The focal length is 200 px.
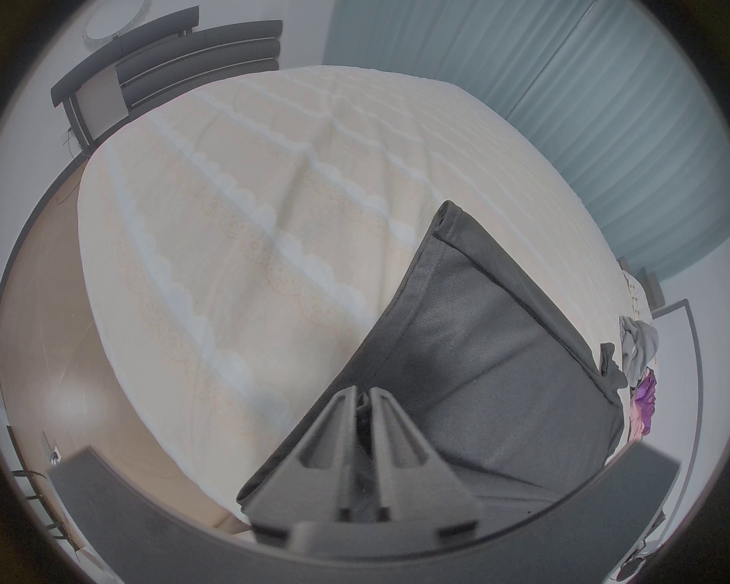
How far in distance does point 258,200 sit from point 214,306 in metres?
0.084

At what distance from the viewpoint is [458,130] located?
0.305m

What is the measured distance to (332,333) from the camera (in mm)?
116

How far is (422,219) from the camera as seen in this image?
6.66 inches

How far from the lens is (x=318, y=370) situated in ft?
0.349

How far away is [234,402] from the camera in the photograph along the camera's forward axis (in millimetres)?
87

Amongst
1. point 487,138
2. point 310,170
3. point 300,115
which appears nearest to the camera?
point 310,170

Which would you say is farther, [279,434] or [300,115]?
[300,115]

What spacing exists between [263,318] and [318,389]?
0.169 ft

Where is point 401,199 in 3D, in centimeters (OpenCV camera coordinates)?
(3.4, -8.7, 17.1)

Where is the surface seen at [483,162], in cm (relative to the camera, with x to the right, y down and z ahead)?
(20.5, -22.5, 27.1)

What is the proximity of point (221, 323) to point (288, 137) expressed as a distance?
0.194 metres

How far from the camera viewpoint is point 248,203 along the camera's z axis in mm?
128

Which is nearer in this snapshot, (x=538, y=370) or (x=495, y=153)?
(x=538, y=370)

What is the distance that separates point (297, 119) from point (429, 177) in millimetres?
175

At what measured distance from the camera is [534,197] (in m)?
0.302

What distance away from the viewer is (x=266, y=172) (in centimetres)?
14.2

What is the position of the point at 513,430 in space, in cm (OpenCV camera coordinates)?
(12.5, 11.6, 11.9)

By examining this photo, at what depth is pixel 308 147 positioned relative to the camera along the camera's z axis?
6.53 inches

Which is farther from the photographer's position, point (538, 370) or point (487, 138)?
point (487, 138)

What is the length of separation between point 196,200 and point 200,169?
4.2 cm

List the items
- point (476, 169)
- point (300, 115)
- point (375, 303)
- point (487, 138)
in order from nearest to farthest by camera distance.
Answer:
1. point (375, 303)
2. point (300, 115)
3. point (476, 169)
4. point (487, 138)

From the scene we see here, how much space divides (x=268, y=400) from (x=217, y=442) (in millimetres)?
41
